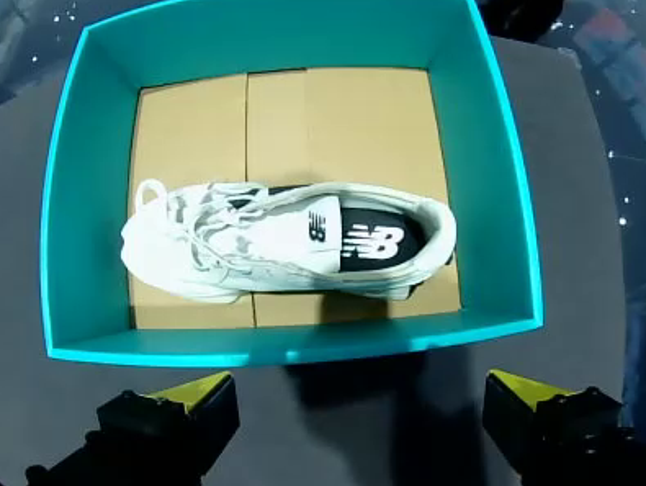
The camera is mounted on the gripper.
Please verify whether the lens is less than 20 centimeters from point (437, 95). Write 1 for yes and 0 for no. 0
